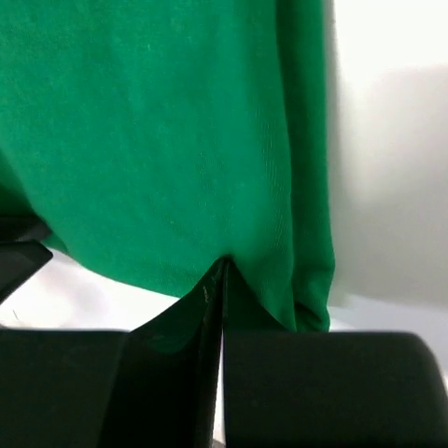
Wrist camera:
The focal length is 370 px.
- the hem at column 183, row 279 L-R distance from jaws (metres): left by 0.021
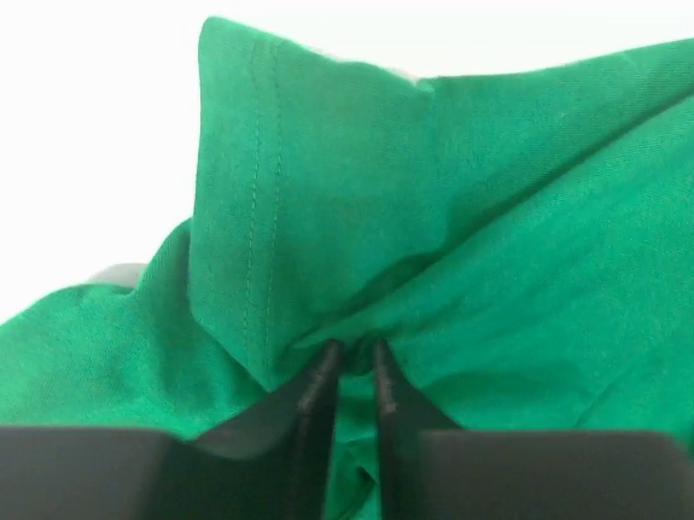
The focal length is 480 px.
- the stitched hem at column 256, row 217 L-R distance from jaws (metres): left by 0.024
